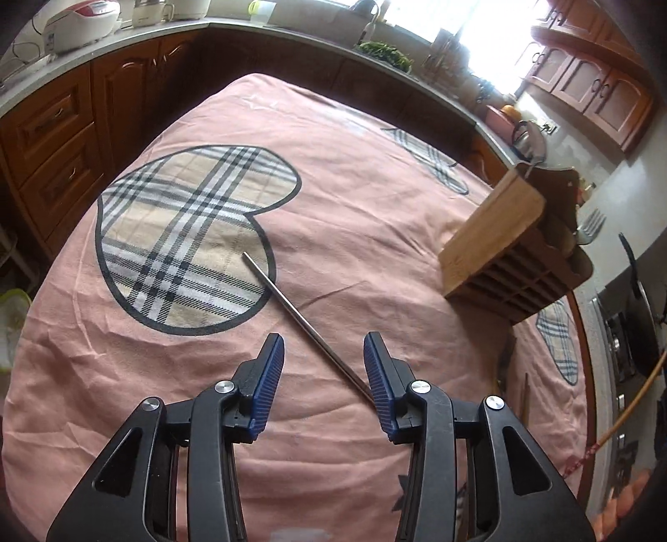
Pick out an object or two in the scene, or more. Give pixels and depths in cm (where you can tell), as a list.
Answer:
- fork [590,223]
- wooden utensil holder [507,250]: 17.3 cm
- thin metal chopstick [307,323]: 16.7 cm

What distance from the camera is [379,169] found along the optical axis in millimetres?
315

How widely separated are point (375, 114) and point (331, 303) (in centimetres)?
122.8

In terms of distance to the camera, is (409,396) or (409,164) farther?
(409,164)

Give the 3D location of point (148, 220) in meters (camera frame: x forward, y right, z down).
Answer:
(0.162, -0.132, -0.041)

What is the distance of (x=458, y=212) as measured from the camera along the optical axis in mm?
342

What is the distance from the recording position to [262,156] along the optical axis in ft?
0.803

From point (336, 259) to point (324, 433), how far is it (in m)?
0.130

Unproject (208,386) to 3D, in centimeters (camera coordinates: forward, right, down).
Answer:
(12.4, -6.3, 6.3)

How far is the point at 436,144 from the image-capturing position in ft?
3.658

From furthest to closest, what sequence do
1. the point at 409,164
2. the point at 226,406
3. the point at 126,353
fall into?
the point at 409,164
the point at 126,353
the point at 226,406

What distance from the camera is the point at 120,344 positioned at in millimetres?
113

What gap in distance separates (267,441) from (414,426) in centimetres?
9.2

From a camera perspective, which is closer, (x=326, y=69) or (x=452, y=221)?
(x=452, y=221)

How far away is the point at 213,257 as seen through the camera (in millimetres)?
167

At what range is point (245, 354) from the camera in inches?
5.59

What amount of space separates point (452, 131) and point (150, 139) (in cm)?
146.0

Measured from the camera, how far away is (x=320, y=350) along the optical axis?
161mm
